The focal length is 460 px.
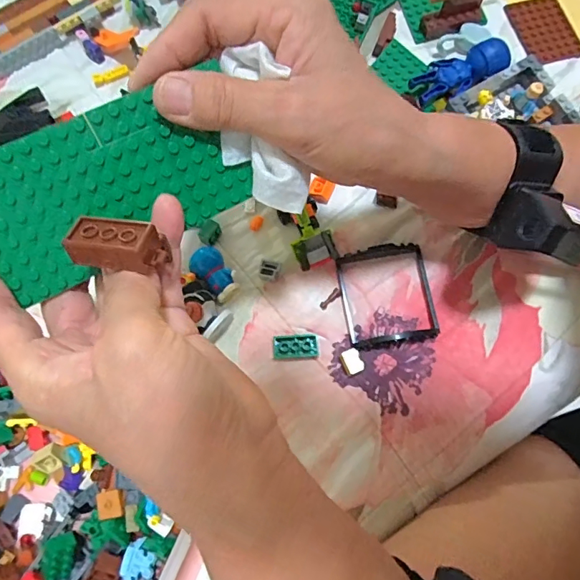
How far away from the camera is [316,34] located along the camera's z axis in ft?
0.646

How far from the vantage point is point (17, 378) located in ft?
0.558

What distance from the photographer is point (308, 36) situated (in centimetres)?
19.6

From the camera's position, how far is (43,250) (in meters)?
0.203

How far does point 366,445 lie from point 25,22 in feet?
1.465

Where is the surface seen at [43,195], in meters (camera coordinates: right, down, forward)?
(-0.107, -0.041, 0.200)

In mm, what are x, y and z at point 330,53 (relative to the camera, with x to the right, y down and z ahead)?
(17, -102, 198)

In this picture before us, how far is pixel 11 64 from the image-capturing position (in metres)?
0.395

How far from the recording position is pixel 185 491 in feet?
0.484

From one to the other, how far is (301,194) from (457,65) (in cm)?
23.1

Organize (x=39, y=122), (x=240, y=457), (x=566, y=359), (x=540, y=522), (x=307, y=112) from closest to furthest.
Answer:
(x=240, y=457), (x=307, y=112), (x=540, y=522), (x=566, y=359), (x=39, y=122)

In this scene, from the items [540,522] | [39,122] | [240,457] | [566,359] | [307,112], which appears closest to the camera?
[240,457]

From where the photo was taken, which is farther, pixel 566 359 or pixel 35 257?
pixel 566 359

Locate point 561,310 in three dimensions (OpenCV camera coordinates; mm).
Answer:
(204, 15, 347)

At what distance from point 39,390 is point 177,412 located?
57 millimetres

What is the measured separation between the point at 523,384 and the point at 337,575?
227 mm

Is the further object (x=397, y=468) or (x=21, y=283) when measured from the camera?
(x=397, y=468)

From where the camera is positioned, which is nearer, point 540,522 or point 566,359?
point 540,522

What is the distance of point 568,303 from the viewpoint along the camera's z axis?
34.8cm

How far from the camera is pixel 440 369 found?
0.332m

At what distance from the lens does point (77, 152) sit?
0.200 meters

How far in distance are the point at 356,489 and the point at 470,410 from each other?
97mm

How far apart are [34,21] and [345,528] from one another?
1.508 feet
